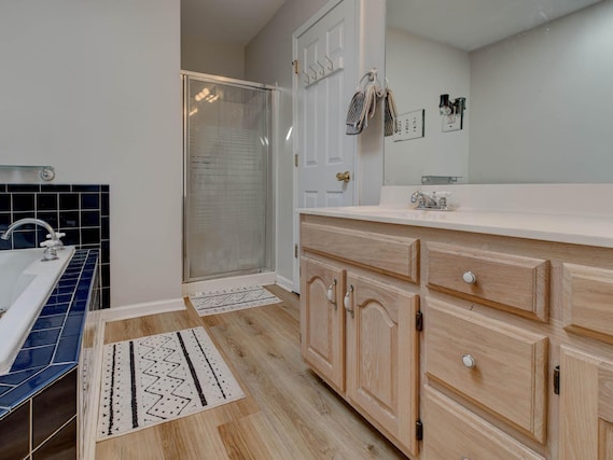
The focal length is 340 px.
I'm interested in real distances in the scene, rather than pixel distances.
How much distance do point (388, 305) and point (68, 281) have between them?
1.28 meters

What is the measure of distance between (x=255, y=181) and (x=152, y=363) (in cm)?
191

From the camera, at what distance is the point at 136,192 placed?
91.8 inches

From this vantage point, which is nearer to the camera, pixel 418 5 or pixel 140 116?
pixel 418 5

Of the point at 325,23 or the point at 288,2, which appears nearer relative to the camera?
the point at 325,23

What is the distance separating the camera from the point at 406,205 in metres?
1.73

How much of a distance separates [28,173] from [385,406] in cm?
236

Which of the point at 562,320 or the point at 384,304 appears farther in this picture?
the point at 384,304

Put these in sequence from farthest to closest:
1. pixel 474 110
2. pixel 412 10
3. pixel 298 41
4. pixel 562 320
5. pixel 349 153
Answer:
1. pixel 298 41
2. pixel 349 153
3. pixel 412 10
4. pixel 474 110
5. pixel 562 320

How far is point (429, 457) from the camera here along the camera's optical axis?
37.8 inches

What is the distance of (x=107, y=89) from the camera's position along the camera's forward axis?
7.23 feet

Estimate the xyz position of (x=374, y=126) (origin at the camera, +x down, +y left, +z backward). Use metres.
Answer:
(-0.60, -0.39, -1.97)

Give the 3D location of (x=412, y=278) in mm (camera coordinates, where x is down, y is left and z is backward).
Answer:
(141, -305, -1000)

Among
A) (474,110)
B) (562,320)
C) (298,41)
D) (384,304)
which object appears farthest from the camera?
(298,41)

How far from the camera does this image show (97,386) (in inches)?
56.3

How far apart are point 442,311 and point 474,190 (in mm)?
706

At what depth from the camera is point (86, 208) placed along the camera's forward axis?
7.12 ft

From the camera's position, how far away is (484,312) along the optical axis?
82 centimetres

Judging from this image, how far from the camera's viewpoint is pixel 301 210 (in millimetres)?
1561

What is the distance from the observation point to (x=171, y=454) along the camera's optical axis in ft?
3.69

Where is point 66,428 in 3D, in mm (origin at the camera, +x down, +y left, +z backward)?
(416, 504, -689)

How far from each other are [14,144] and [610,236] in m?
2.73

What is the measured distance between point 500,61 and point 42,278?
195 cm
